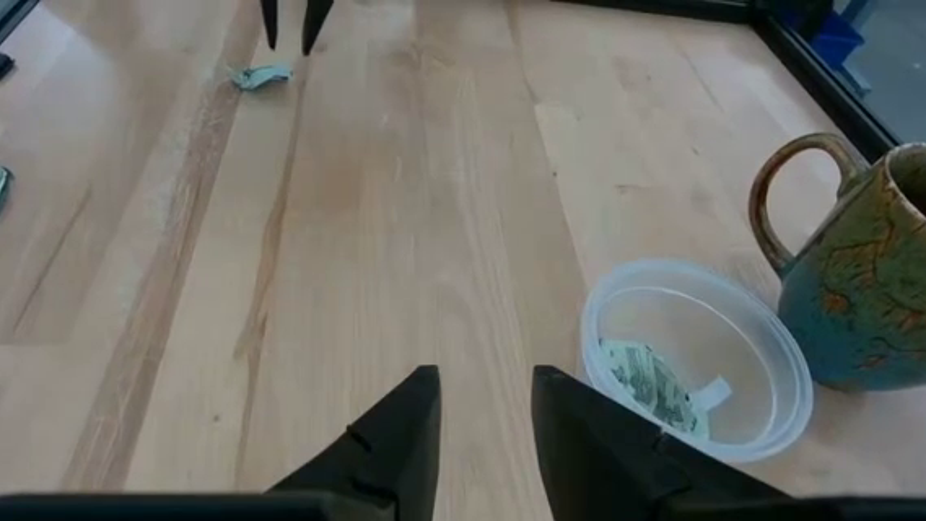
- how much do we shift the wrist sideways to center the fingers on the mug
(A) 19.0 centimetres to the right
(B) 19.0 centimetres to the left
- (A) 19.0 centimetres to the right
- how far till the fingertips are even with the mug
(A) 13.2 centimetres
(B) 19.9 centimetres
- (A) 13.2 centimetres
